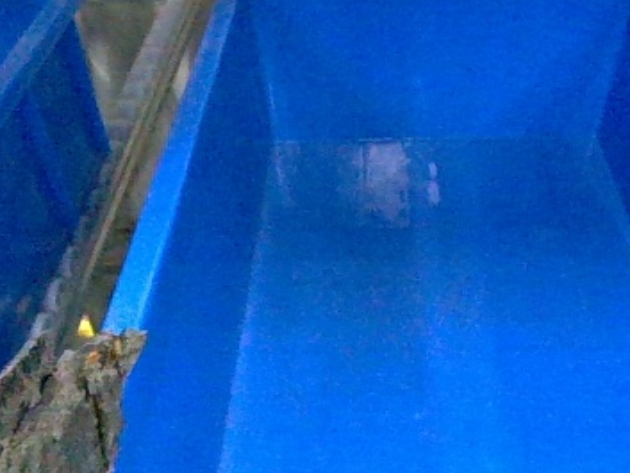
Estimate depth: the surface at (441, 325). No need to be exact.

54 cm

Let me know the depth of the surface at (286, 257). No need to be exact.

61 cm

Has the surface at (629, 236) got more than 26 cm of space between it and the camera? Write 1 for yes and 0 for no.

1

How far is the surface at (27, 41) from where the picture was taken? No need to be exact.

55 cm

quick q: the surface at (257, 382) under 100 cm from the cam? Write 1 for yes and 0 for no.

1

